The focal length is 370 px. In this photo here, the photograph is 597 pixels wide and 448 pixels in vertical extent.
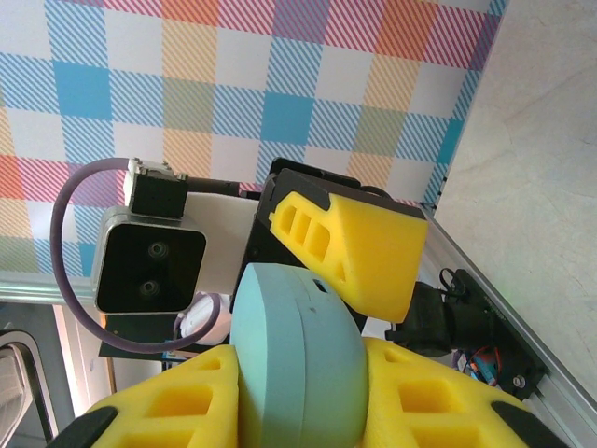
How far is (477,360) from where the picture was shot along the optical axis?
1.612ft

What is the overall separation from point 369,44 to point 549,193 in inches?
14.54

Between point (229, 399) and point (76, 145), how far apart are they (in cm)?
72.5

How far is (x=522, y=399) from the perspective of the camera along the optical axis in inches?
2.47

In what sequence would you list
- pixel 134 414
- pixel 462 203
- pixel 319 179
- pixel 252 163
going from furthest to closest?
pixel 252 163, pixel 462 203, pixel 319 179, pixel 134 414

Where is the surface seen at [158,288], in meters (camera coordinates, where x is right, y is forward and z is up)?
(-0.058, 0.157, -0.027)

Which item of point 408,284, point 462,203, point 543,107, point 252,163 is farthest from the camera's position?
point 252,163

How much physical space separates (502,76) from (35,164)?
80.0cm

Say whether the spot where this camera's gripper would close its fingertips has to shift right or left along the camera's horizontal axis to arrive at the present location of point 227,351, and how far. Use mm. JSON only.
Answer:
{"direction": "left", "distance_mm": 17}

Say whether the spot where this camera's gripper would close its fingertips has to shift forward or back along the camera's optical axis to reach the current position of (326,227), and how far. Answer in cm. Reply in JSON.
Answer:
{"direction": "forward", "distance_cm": 2.2}

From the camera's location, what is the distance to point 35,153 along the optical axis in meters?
0.661

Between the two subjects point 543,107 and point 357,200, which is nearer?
point 357,200

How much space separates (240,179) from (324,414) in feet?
2.165

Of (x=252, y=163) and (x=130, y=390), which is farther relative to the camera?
(x=252, y=163)

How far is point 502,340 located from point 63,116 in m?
0.766

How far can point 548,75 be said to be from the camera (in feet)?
1.458

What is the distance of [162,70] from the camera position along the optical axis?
0.610m

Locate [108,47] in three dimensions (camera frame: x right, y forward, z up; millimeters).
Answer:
(-300, 588, 289)

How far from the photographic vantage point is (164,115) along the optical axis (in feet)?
2.113

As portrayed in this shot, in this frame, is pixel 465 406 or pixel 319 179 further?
pixel 319 179

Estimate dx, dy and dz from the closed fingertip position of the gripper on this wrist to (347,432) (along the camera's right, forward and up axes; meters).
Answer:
(0.009, -0.019, -0.007)

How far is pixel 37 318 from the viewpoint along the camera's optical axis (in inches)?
128.96

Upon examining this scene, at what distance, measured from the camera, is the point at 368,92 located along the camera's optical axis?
25.61 inches

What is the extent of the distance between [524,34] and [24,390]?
435.1 centimetres

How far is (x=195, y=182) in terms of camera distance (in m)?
0.240

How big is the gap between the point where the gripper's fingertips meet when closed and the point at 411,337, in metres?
0.406

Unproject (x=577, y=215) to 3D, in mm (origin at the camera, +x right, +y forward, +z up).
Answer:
(302, 387, 11)
